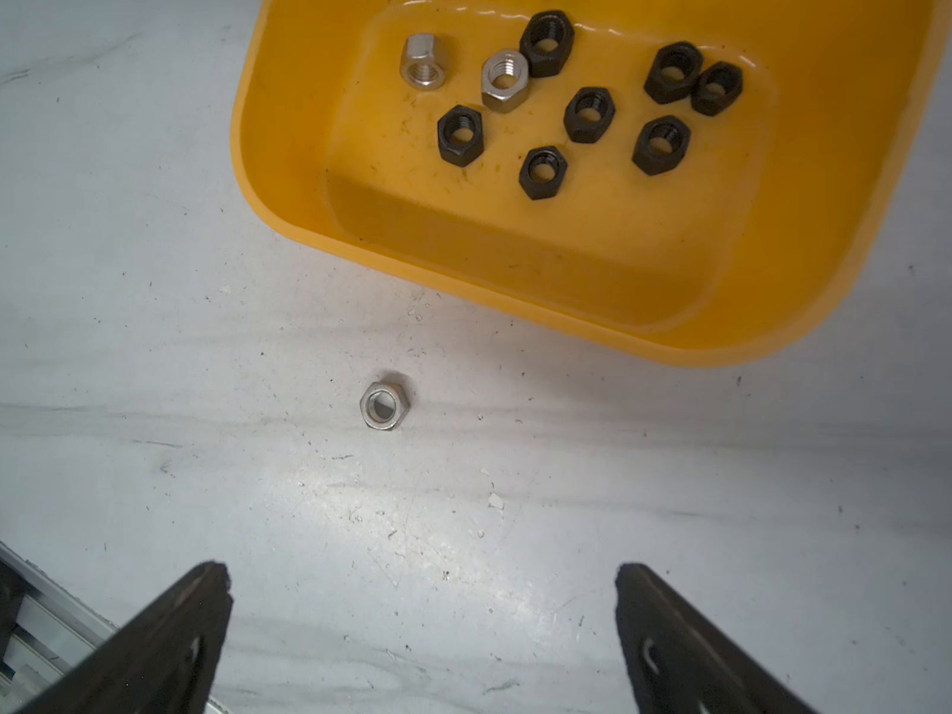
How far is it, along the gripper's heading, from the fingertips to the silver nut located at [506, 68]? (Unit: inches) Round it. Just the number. 7
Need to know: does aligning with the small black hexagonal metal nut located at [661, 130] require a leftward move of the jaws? No.
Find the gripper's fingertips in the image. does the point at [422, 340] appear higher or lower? Higher.
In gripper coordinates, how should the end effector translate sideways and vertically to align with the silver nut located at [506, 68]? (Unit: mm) 42 to the right; 121 up
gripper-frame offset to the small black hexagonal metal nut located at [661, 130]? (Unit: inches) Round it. 4 to the right; 4 up; 6 forward
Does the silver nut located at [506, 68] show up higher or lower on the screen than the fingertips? Higher.
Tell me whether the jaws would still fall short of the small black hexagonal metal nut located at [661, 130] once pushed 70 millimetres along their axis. Yes.
